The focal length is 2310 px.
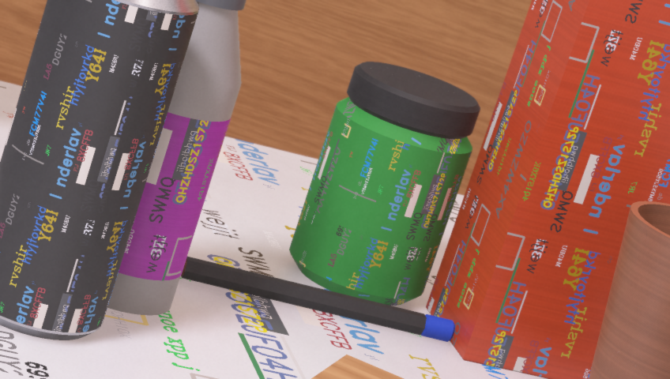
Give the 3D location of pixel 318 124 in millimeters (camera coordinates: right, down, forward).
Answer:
(-26, -104, 3697)

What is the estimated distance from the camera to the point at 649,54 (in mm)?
947

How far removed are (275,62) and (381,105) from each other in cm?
270.7

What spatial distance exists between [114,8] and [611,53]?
23.4cm

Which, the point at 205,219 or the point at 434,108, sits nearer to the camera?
the point at 434,108

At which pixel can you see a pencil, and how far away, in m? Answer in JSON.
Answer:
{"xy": [318, 299], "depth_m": 0.970}

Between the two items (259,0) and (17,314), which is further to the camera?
(259,0)

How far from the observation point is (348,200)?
0.99 m

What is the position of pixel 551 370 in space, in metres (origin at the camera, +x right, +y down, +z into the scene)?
(0.092, 0.077, 0.985)

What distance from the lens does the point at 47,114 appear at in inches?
32.26

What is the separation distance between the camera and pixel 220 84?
2.885 ft

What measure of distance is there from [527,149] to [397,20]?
2696 millimetres

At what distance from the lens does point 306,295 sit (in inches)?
38.16

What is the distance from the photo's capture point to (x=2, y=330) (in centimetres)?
83.8

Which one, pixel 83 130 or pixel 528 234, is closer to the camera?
pixel 83 130

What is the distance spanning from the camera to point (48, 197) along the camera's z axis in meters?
0.82

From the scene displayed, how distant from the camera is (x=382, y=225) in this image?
99.2 centimetres

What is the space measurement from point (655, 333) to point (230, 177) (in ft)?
1.01
